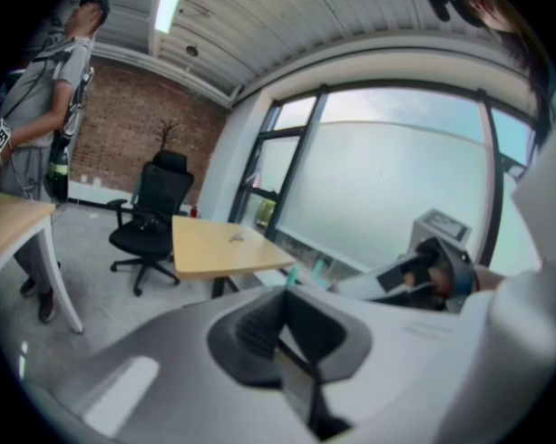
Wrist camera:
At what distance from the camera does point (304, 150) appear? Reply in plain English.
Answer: The depth of point (304, 150) is 140.1 centimeters.
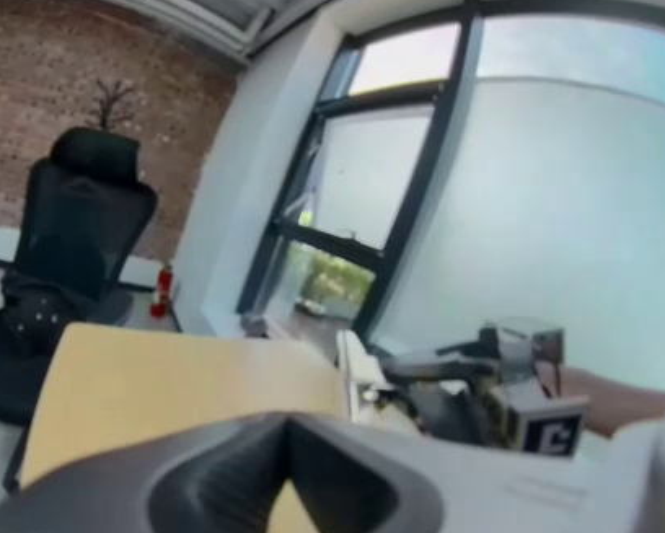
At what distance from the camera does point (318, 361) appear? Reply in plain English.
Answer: The depth of point (318, 361) is 66.1 centimeters.
